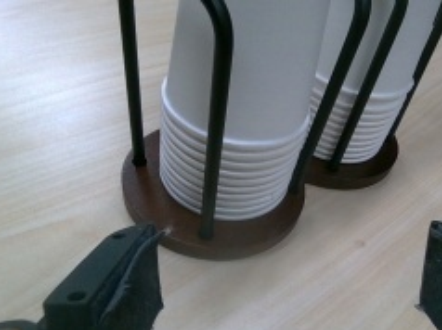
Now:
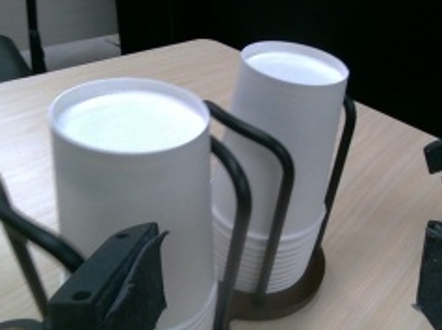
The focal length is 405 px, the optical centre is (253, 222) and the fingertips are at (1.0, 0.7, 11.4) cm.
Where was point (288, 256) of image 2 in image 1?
[373, 120]
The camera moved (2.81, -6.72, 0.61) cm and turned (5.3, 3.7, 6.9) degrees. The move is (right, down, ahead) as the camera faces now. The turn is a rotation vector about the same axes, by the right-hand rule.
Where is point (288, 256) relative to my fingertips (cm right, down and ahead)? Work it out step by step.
Same point in image 1: (373, 120)
Lens distortion: small
Corrected for the turn = (373, 120) rotated by (-5.3, -3.7, -6.9) degrees = (333, 149)
Parallax in y = 149 - 256 = -107 px
Pixels from centre = 149 - 222 = -73 px
Depth = (focal length * move down - pixels from centre * move ahead) / parallax = (405 * (-6.72) - (-73) * 0.61) / (-107) = (-2721.6 - (-44.53)) / (-107) = -2677.07 / (-107) = 25.0 cm
Right of the camera = (x - centre x) * depth / focal length = (288 - 253) * 25.0 / 405 = 2.2 cm
Down from the camera = (y - centre y) * depth / focal length = (256 - 222) * 25.0 / 405 = 2.1 cm
Offset = (right, down, depth) - fingertips = (2.2, 2.1, 25.0) - (1.0, 0.7, 11.4) = (1.2, 1.4, 13.6) cm
Is that point where the fingertips would close? no
